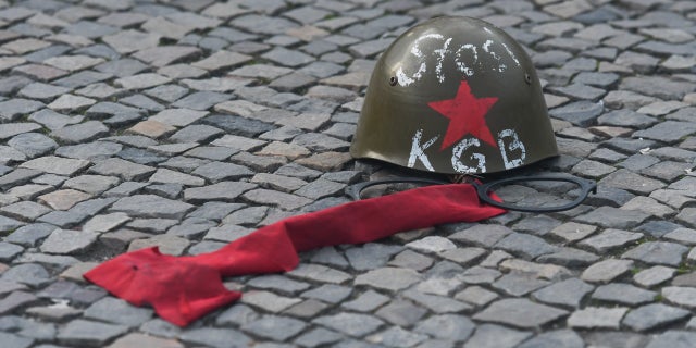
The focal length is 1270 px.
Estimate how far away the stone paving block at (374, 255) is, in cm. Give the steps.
Opposite edges: (349, 264), (403, 247)
True size ~ 22.0 cm
Apparent size = sqrt((403 - 349)**2 + (264 - 247)**2) = 57 px
Distance = focal length * true size / apparent size = 1270 * 22.0 / 57 = 490.2 cm
